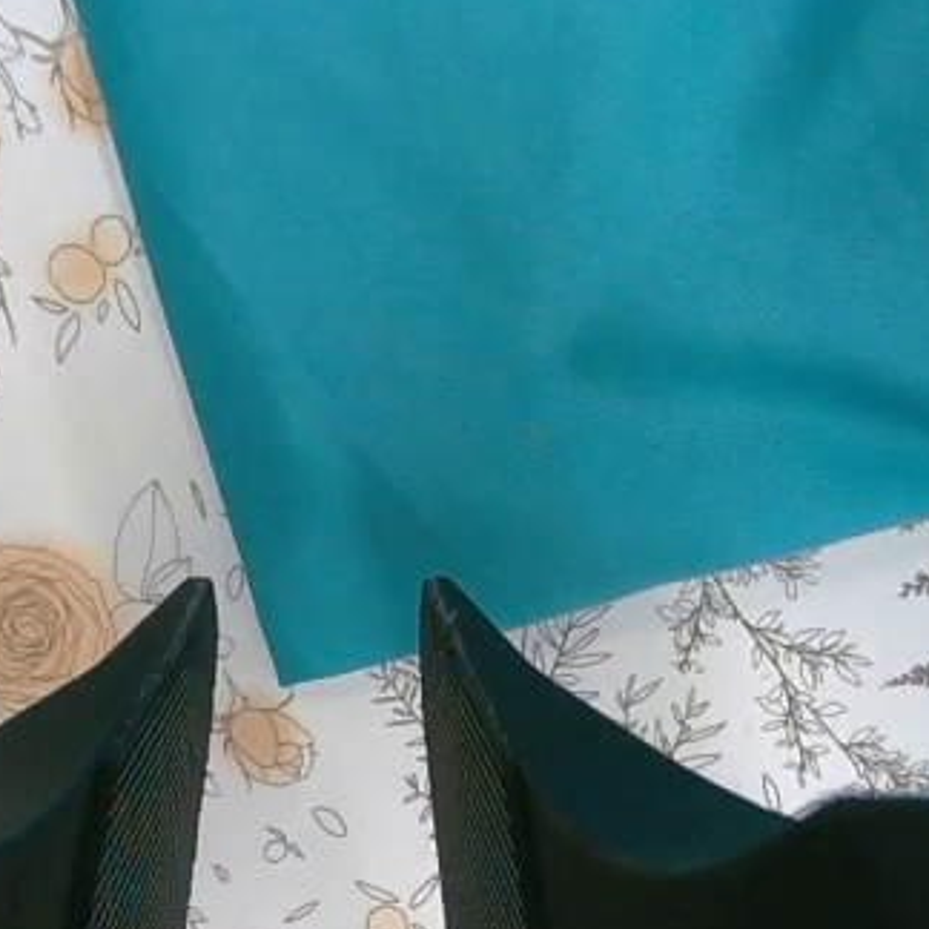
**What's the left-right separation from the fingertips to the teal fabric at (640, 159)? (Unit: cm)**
Right: 5.6 cm.

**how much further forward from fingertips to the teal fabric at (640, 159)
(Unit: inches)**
About 3.4 in.

